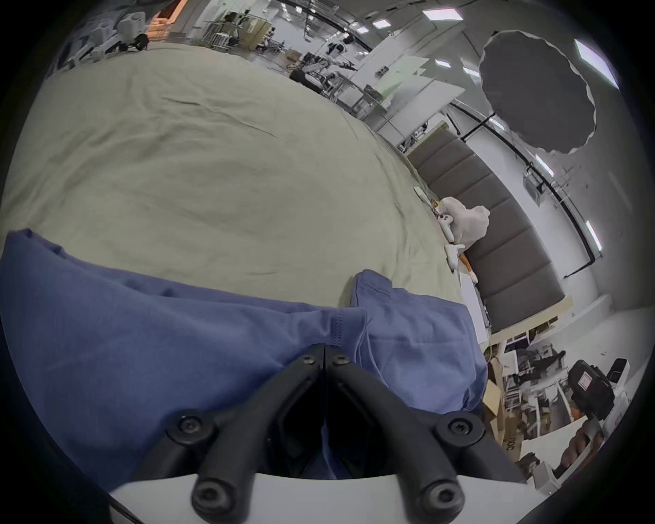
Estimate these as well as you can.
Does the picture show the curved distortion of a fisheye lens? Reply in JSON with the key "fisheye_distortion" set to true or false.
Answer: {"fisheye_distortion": true}
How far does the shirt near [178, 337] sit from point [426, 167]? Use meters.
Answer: 1.210 metres.
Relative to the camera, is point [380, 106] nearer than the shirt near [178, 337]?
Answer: No.
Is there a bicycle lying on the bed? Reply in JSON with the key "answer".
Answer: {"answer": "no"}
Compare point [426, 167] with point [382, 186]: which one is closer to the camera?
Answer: Point [382, 186].
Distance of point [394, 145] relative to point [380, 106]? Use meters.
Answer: 1.305 metres.
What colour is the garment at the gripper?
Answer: The garment at the gripper is blue.
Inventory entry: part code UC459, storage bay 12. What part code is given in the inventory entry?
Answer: Part code UC459
